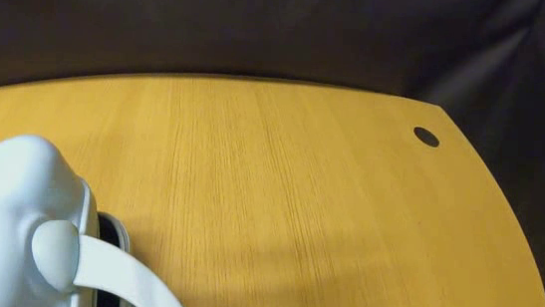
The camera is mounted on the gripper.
Give me the depth of the wooden table at pixel (299,212). I need it in inches. Just the number.
12.4
Point (413,146): how much farther than point (339,278)? I need it in inches. Just the number.
8.0
Farther one, point (372,120) or point (428,217)?
point (372,120)
